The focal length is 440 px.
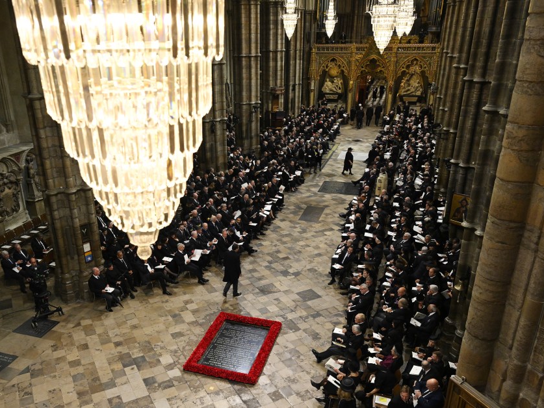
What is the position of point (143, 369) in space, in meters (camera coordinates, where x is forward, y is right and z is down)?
(8.60, -2.47, 3.19)

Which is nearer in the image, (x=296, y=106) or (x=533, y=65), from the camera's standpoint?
(x=533, y=65)

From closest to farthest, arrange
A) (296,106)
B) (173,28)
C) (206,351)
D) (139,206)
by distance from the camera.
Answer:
(173,28) < (139,206) < (206,351) < (296,106)

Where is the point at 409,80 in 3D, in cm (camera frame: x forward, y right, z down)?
(3162, 985, -889)

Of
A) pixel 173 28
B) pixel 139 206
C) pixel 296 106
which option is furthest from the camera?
pixel 296 106

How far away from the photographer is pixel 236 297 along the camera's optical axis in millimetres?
10987

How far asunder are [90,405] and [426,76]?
29.8m

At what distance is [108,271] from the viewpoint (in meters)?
10.7

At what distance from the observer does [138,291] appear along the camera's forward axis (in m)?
11.3

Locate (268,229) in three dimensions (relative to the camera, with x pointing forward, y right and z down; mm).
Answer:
(14973, -108, 846)

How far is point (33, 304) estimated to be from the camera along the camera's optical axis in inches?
424

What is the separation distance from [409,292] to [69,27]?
9.07m

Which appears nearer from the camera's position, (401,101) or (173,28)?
(173,28)

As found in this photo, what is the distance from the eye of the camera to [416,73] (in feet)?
102

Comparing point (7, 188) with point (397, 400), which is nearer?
point (397, 400)

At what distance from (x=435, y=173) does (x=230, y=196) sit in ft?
26.9

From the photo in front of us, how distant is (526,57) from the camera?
364 cm

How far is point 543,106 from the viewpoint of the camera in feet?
11.9

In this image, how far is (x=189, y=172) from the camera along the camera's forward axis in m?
4.19

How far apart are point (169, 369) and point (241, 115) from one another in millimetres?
15018

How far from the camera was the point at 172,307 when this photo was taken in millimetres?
10616

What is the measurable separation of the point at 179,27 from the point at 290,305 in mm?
8214

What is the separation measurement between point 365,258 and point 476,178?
11.8 ft
